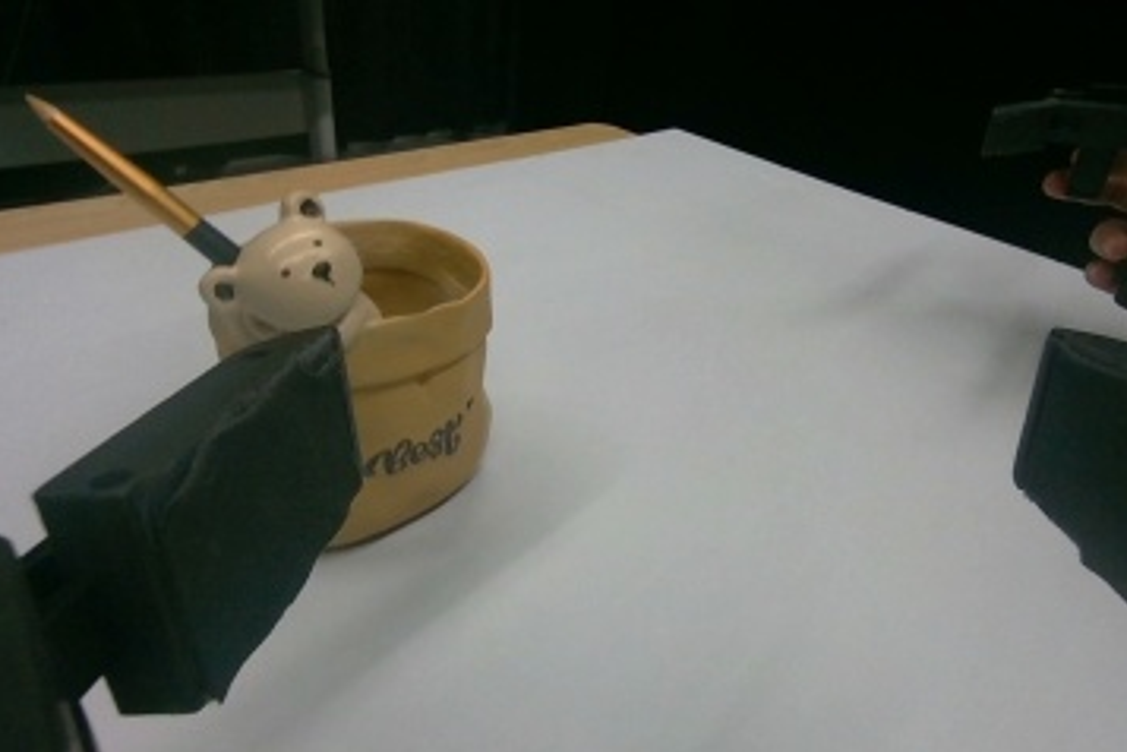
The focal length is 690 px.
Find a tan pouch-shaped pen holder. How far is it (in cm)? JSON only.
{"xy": [418, 355], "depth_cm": 18.7}
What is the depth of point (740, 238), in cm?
48.2
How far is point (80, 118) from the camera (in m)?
1.346
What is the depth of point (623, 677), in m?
0.190
